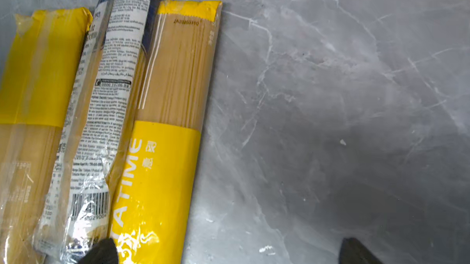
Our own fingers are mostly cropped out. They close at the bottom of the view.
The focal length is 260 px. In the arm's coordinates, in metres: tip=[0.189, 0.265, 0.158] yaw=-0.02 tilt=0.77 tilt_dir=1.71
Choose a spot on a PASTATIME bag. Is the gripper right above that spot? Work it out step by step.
PASTATIME bag: pixel (158, 184)
Going straight down, the gripper lands at: (247, 211)
Gap right in the picture: about -0.072 m
Gap up in the picture: about 0.023 m
Picture right, in the arm's axes = (cos(yaw), sin(yaw)) = (cos(-0.02), sin(-0.02)) = (1.000, -0.020)
Picture up, in the arm's axes = (-sin(yaw), cos(yaw)) = (0.020, 1.000)
Move = gap right * picture right + gap up * picture up = -0.072 * (1.000, -0.020) + 0.023 * (0.020, 1.000) = (-0.072, 0.024) m
Target = tip + move = (0.189, 0.265) + (-0.072, 0.024) = (0.117, 0.289) m
Distance to move = sqrt((-0.072)^2 + 0.024^2) = 0.076 m
Lined up (within 0.02 m)? 0.076 >= 0.02, so no
